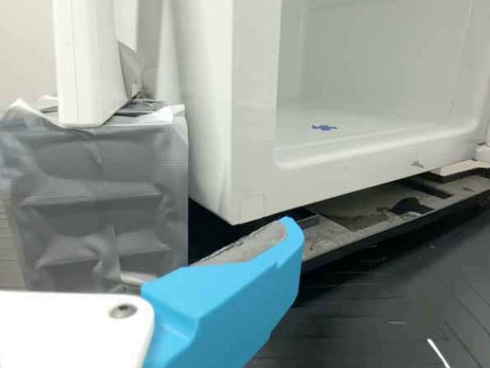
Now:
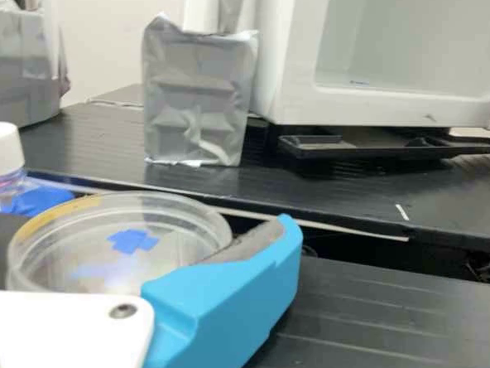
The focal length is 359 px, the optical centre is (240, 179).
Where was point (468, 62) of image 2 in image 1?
[440, 84]
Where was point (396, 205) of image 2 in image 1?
[427, 341]
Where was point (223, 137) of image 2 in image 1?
[157, 261]
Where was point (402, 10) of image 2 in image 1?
[351, 27]
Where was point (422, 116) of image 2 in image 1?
[408, 165]
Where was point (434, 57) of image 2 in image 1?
[397, 79]
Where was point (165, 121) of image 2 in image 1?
[58, 258]
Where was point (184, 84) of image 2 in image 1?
[79, 200]
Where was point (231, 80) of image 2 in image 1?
[154, 182]
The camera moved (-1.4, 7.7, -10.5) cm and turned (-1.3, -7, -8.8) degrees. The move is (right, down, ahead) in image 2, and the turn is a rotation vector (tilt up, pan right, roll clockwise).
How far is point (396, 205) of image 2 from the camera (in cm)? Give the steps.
Match in image 1: (427, 341)
Lens distortion: small
Without the rotation = (427, 341) rotated by (1.3, 7, 8.8) degrees = (455, 374)
Parallax in y = 374 - 205 = 169 px
Pixels from centre = 374 - 179 = 195 px
Depth = (focal length · move down - pixels from centre · move ahead) / parallax = (359 · 7.7 - 195 · (-10.5)) / 169 = (2764.3 - (-2047.5)) / 169 = 4811.8 / 169 = 28.5 cm
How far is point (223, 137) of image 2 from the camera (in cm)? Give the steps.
Match in image 1: (157, 261)
Lens distortion: small
Without the rotation = (157, 261) rotated by (1.3, 7, 8.8) degrees = (192, 241)
Parallax in y = 241 - 137 = 104 px
Pixels from centre = 241 - 179 = 62 px
Depth = (focal length · move down - pixels from centre · move ahead) / parallax = (359 · 7.7 - 62 · (-10.5)) / 104 = (2764.3 - (-651)) / 104 = 3415.3 / 104 = 32.8 cm
